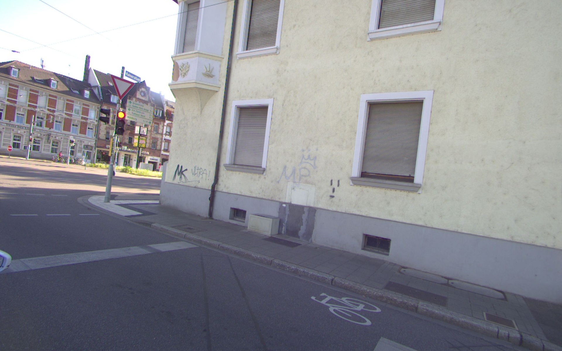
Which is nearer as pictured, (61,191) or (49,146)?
(61,191)

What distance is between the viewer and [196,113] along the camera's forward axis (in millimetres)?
9704

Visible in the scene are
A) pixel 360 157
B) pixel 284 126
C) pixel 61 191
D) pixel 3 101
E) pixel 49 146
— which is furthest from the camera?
pixel 49 146

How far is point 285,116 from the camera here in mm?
7888

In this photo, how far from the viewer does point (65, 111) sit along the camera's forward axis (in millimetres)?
49935

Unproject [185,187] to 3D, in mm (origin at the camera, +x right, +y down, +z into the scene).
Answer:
(-3260, 122, 9747)

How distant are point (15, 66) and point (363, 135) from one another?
6247 centimetres

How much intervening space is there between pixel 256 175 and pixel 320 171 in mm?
1961

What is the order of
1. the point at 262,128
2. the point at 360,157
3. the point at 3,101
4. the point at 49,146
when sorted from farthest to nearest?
the point at 49,146 > the point at 3,101 > the point at 262,128 > the point at 360,157

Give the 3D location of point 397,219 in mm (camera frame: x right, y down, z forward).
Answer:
(2494, 749, 6269)

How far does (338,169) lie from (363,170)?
582mm

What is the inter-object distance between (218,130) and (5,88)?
53.5 m

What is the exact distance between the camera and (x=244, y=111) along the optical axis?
8.92 metres

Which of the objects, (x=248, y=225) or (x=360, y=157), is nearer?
(x=360, y=157)

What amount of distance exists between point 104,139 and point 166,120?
1451cm

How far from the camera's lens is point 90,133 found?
54177mm

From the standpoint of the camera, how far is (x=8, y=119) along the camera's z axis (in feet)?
144

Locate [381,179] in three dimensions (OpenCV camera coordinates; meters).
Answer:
(2.31, -0.08, 6.68)

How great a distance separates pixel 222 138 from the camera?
356 inches

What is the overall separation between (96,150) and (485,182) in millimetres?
62987

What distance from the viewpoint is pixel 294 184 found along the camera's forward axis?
25.1ft

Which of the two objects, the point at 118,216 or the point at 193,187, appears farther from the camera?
the point at 193,187

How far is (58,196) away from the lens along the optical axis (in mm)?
10231
